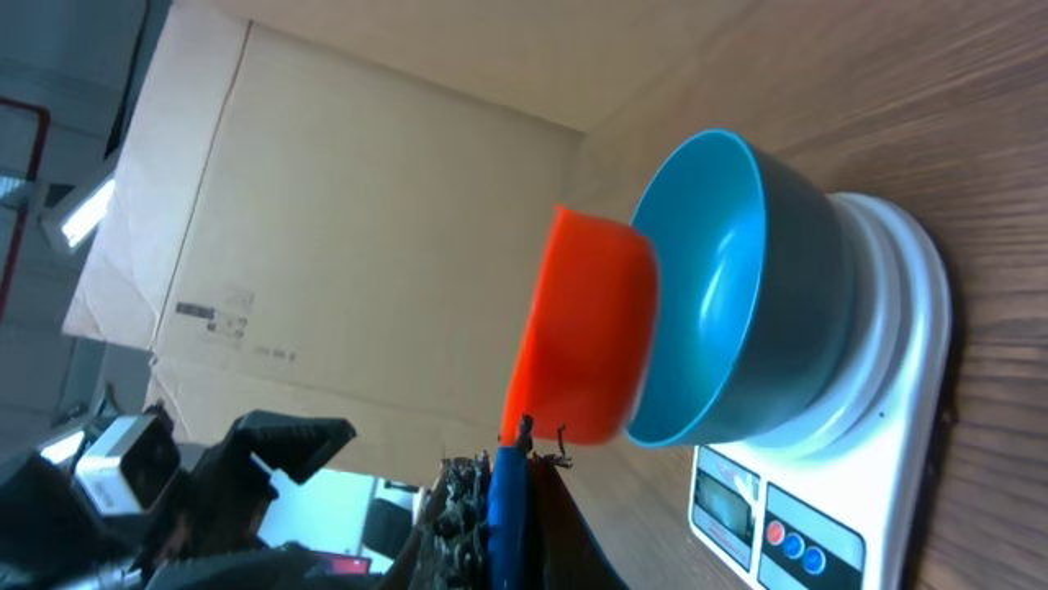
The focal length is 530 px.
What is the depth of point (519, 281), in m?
1.051
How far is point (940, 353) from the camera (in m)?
0.223
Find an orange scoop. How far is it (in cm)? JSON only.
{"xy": [591, 322], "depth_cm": 12.4}
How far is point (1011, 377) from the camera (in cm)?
20.2
